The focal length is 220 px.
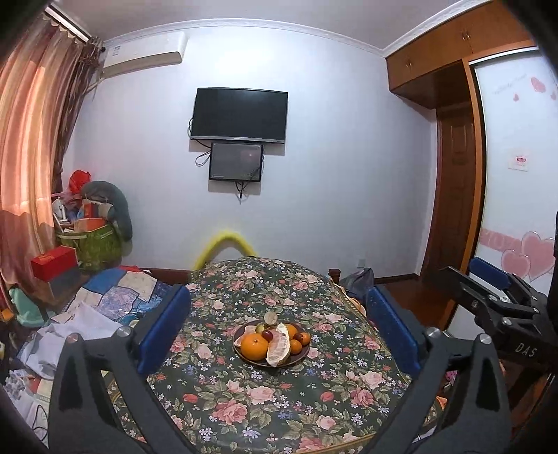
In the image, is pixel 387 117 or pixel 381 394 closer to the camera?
pixel 381 394

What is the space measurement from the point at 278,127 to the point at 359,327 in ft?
4.79

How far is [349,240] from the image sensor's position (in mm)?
1931

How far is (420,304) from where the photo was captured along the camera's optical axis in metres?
1.71

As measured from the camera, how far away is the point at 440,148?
5.781 feet

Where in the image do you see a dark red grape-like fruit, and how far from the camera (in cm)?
(268, 335), 44.4 cm

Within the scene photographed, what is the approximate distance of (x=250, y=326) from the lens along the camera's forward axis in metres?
0.54

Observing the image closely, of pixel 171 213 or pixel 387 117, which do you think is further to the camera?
pixel 387 117

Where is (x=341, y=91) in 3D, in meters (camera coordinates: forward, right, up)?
(1.615, 0.561, 1.212)

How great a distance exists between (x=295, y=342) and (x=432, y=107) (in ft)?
8.70

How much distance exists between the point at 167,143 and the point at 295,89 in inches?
45.21

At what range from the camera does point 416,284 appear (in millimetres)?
2080

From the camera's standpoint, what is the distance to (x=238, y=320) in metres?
0.61

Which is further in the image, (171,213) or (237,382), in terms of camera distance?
(171,213)

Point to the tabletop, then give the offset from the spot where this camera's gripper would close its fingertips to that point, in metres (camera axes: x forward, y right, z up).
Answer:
(279, 402), offset (0.177, 0.000, -0.302)

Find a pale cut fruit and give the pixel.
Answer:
(270, 317)

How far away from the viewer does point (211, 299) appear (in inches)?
28.11

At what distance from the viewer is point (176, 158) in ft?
4.97

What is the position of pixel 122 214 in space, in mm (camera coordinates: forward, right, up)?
(1394, -1271, 84)

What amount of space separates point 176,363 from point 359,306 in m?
0.73
